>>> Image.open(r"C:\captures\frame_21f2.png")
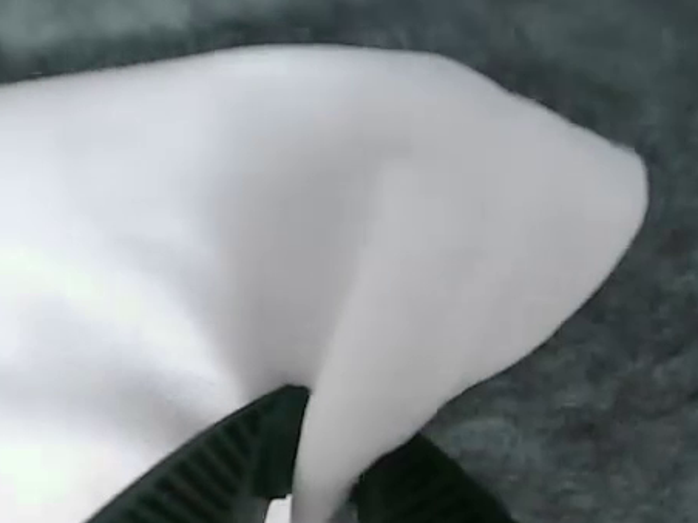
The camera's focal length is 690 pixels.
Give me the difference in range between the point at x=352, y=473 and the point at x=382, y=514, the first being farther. It's 21 mm farther away.
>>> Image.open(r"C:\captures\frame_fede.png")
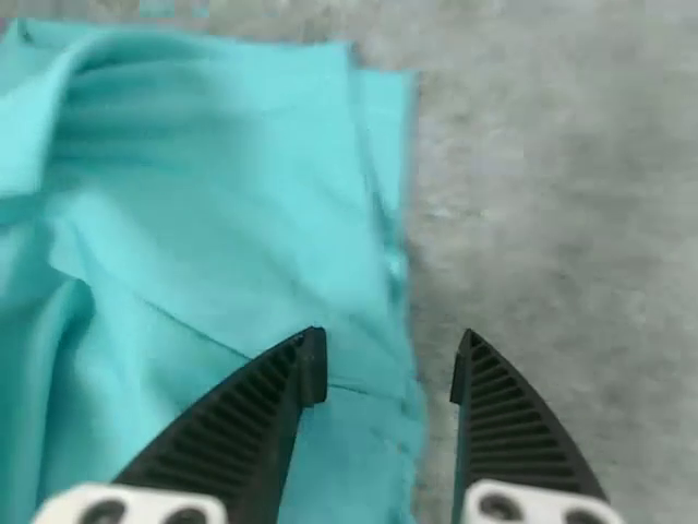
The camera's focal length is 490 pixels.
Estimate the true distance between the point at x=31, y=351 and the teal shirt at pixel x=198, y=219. They're about 60 mm apart.
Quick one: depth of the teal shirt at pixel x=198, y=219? Estimated at 139 mm.
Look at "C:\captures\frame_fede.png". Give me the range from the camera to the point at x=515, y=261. The point at x=515, y=261 sits about 161 mm away.
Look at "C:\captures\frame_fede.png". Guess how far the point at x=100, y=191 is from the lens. The point at x=100, y=191 sits about 133 mm away.
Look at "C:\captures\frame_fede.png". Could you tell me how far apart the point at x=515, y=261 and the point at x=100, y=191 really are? Just about 125 mm.
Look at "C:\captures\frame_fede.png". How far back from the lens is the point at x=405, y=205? 153 mm or so.
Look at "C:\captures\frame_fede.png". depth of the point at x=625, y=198 Close to 161 mm.
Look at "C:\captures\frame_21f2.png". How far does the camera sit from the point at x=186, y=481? 101 mm from the camera.
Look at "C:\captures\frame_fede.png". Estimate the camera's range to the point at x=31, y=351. Somewhere near 139 mm.
